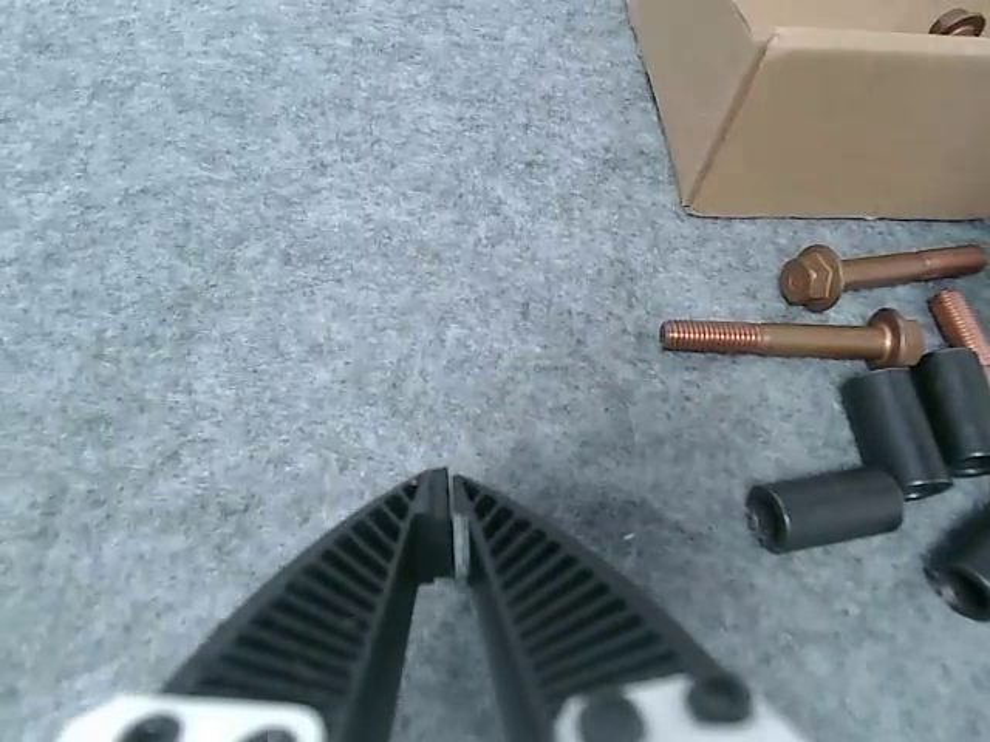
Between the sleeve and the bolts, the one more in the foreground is the sleeve.
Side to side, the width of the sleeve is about 0.018 meters.
